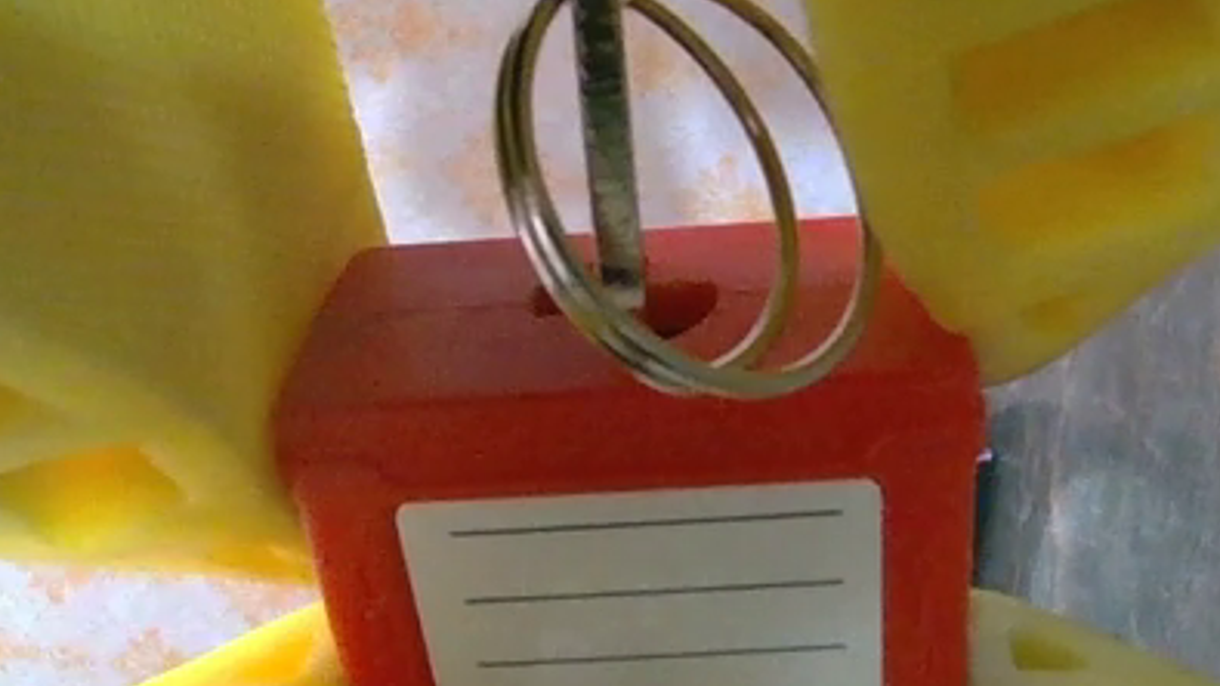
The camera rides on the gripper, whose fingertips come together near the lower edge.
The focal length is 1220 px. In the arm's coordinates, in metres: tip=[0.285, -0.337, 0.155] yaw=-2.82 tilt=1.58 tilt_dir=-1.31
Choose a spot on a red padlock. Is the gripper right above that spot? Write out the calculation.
Red padlock: pixel (637, 678)
Where the gripper would land: right of the image
Error right in the image ≈ 0.016 m (measured parallel to the ground, though from here the point appears left of the landing spot)
Error up in the image ≈ -0.019 m
Image right, in the arm's axes = (cos(yaw), sin(yaw)) = (cos(-2.82), sin(-2.82)) = (-0.949, -0.316)
Image up, in the arm's axes = (-sin(yaw), cos(yaw)) = (0.316, -0.949)
Move = error right × image right + error up × image up = 0.016 × (-0.949, -0.316) + (-0.019) × (0.316, -0.949) = (-0.021, 0.013) m
New position = tip + move = (0.285, -0.337) + (-0.021, 0.013) = (0.264, -0.324) m
Length of the move = √((-0.021)² + 0.013²) = 0.025 m
Lined up (within 0.02 m)? 0.025 ≥ 0.02, so no
